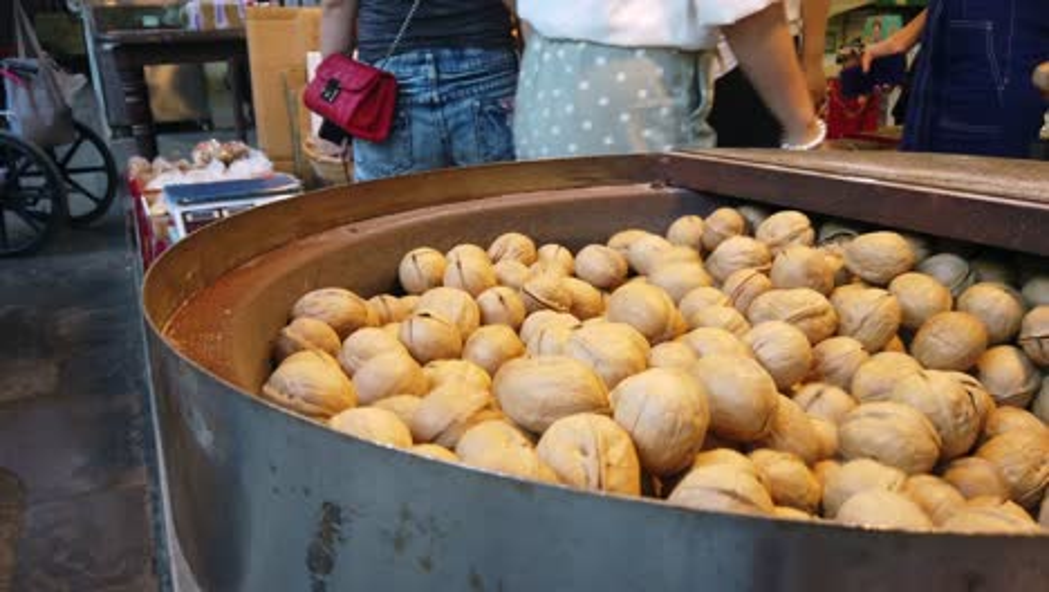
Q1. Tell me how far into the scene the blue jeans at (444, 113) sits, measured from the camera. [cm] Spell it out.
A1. two hundred eighty-six centimetres

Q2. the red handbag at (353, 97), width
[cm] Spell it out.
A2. eighteen centimetres

